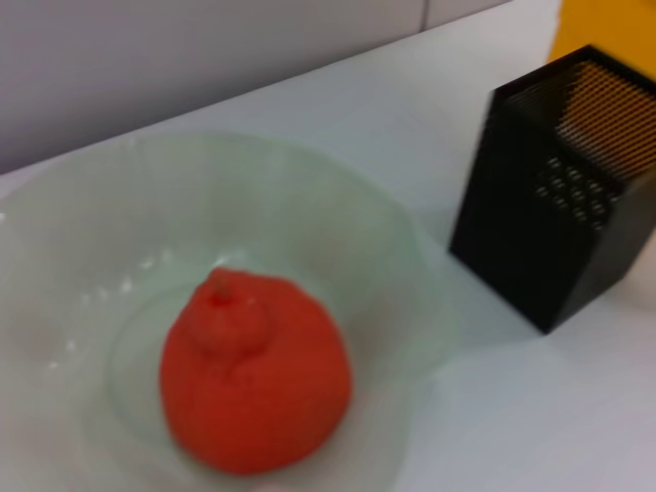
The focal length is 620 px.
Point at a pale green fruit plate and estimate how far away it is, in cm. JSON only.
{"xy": [390, 236], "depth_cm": 30.5}
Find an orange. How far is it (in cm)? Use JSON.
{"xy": [255, 379], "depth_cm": 24.8}
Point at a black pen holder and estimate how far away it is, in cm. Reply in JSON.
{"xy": [559, 206], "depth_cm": 27.4}
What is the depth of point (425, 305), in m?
0.279
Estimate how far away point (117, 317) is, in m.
0.320
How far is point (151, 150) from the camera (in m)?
0.326
